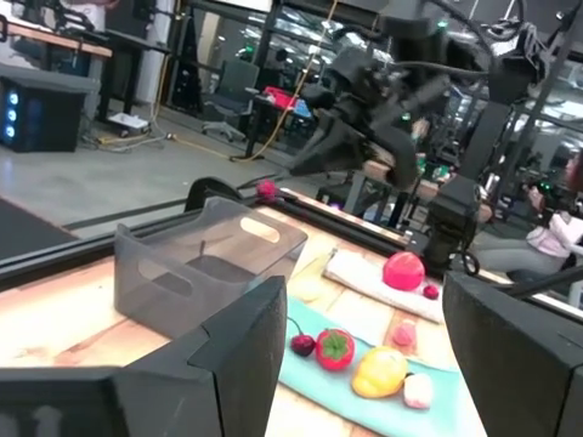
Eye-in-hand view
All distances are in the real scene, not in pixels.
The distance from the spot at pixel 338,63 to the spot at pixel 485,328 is 37 cm.
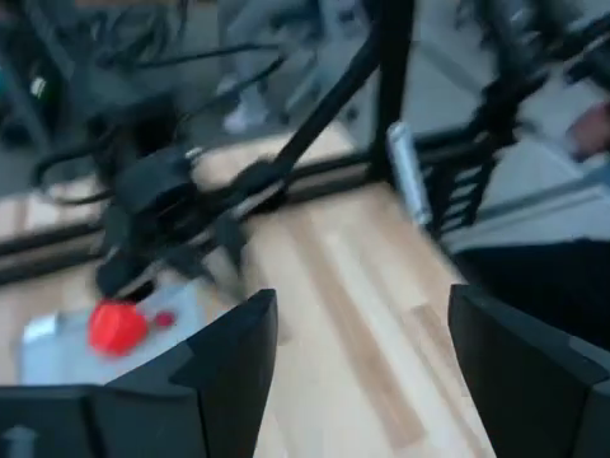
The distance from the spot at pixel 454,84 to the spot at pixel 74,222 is 234 cm.
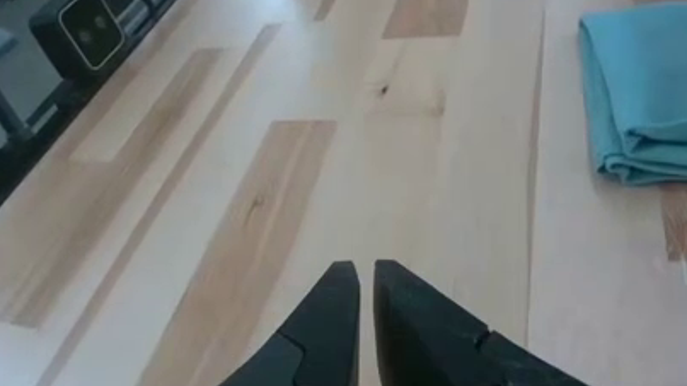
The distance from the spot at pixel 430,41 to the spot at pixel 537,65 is 6 cm.
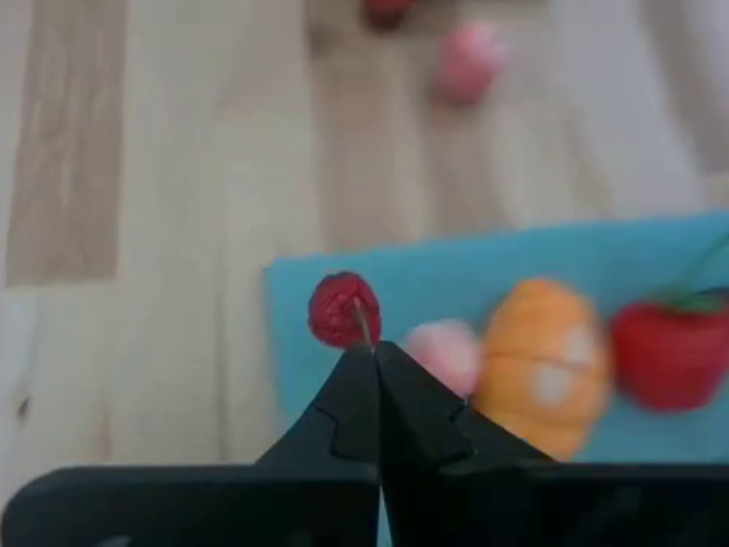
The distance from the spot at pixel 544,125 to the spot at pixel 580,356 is 12 cm.
